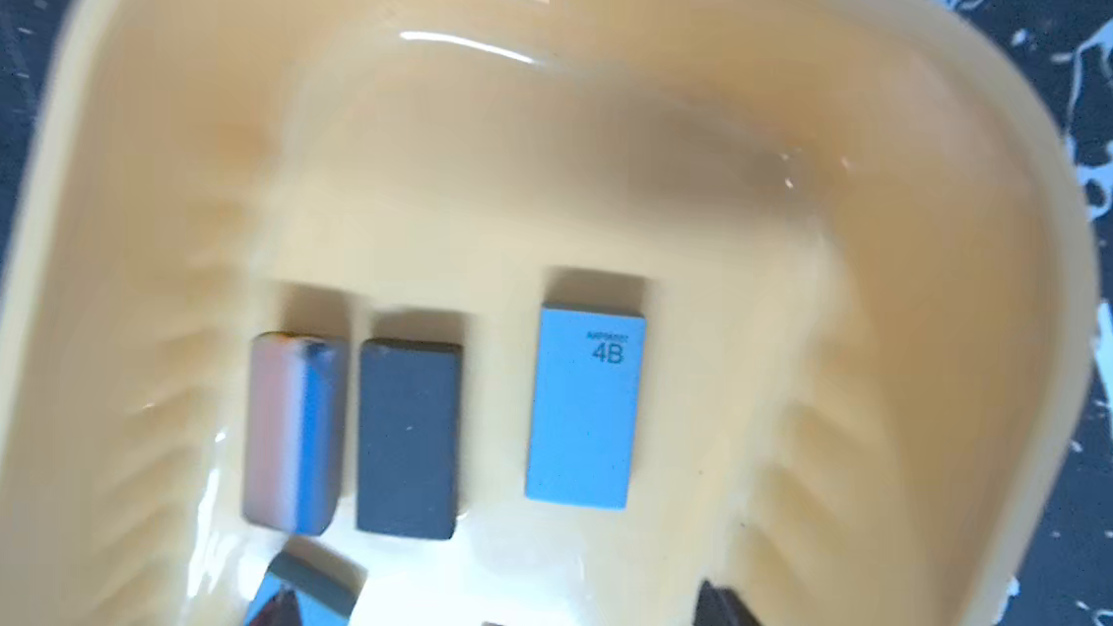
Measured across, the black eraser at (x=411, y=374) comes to 2.4 cm.
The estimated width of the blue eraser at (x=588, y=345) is 2.4 cm.
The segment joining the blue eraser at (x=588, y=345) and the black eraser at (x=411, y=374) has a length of 4.3 cm.
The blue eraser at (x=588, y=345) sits 15.5 cm from the camera.
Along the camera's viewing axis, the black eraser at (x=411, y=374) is 16.0 cm out.
